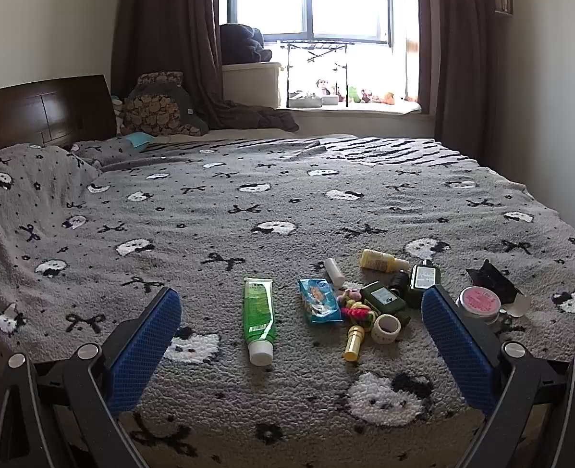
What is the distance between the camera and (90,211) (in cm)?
75.2

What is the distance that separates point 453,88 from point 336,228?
1.56m

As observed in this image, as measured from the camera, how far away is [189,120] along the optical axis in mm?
1682

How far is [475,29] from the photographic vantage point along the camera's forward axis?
4.075ft

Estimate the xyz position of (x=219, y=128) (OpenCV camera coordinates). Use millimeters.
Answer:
(-438, -658, 1752)

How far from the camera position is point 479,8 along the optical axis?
1.18 metres

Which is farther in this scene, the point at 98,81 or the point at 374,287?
the point at 98,81

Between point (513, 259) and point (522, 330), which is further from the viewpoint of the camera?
point (513, 259)

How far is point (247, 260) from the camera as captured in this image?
0.54m

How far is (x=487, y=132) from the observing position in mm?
1583

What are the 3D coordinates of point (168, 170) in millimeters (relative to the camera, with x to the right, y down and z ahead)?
(-459, -232, 1052)

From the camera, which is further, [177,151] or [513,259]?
[177,151]

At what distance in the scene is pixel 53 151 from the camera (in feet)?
2.49

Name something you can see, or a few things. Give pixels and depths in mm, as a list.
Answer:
- gold tube (355, 342): 341 mm

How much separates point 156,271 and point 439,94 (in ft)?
6.19

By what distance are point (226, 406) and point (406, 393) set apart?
198mm

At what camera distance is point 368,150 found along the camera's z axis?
124.9 cm

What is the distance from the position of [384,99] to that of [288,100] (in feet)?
3.15
